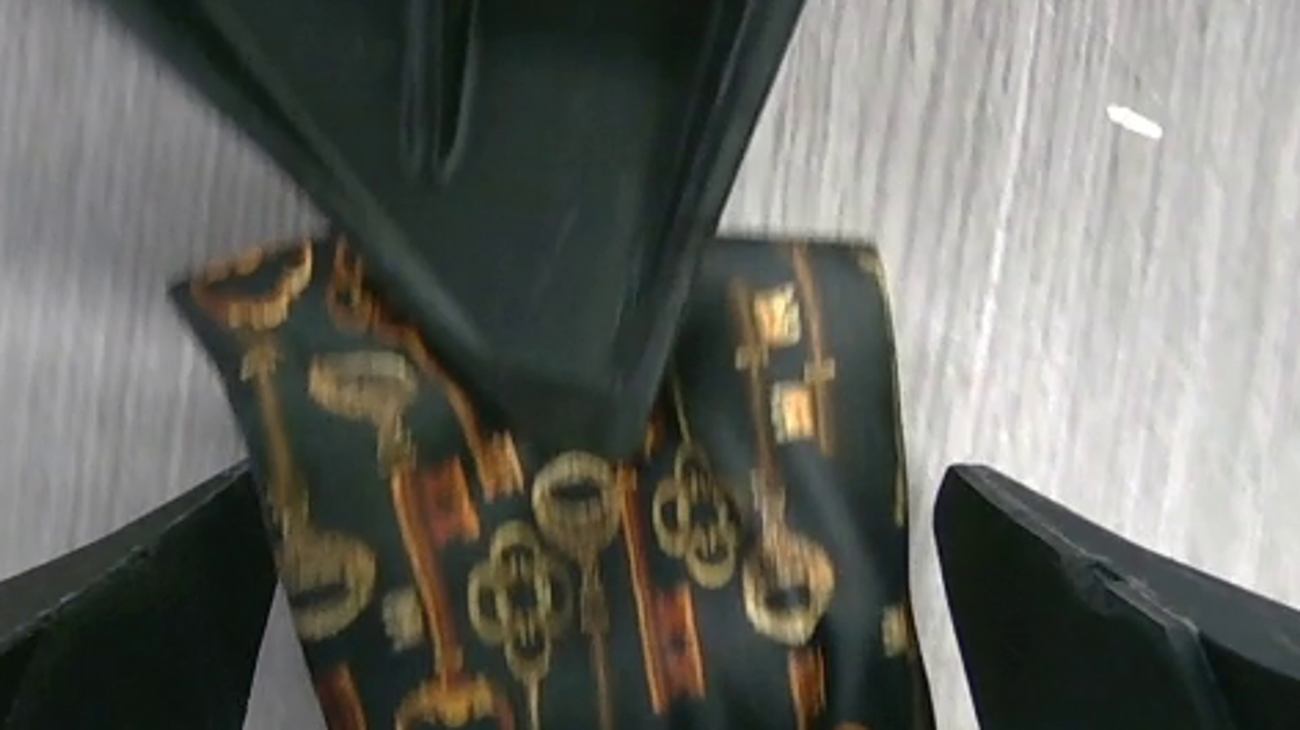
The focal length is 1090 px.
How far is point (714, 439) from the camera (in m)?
0.109
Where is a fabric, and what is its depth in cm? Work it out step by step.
Location: (604, 679)
Edge pixels: (293, 607), (902, 470)
Size in pixels = sqrt((902 - 293)^2 + (607 - 470)^2) = 624 px
Real size: about 6.2 cm
Distance from the camera = focal length * real size / size in pixels = 1090 * 6.2 / 624 = 10.8 cm
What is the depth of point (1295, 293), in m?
0.168
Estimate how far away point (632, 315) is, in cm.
9.4
